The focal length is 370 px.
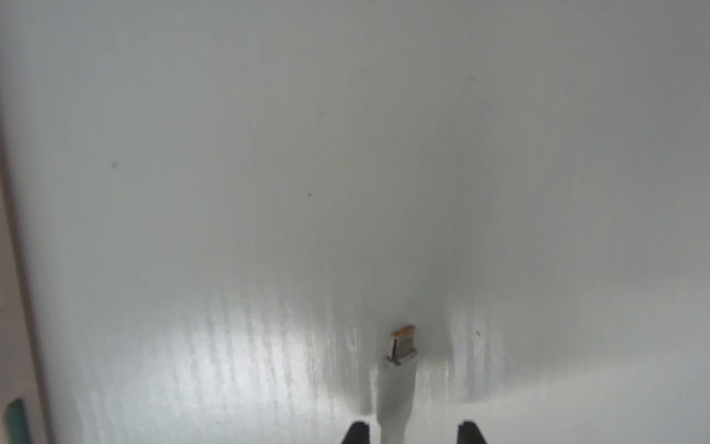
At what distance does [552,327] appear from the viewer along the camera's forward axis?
9.3cm

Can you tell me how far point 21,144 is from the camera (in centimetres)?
8.8

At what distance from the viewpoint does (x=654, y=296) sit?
0.089 metres

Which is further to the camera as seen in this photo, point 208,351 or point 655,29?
point 208,351

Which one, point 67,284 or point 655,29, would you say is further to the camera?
point 67,284

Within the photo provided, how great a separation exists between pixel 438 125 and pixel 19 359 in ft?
0.354

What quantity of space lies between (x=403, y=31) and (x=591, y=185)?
0.056m

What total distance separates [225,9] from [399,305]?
72 mm

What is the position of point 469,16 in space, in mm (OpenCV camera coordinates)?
(25, -41, 76)

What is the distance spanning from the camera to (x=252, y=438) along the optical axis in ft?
0.350

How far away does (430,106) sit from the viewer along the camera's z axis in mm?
81

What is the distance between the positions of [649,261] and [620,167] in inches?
1.04

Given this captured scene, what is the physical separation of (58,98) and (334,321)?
7.3 cm

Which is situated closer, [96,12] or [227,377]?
[96,12]

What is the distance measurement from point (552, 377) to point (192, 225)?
10.2 cm

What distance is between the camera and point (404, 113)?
82 mm

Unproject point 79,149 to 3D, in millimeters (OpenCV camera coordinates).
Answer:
(-56, -14, 88)

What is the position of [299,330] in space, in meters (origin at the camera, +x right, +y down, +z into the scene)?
(-0.013, 0.026, 0.097)

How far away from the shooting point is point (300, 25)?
7.9 cm

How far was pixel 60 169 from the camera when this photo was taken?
89 mm

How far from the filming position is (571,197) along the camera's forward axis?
0.084 meters
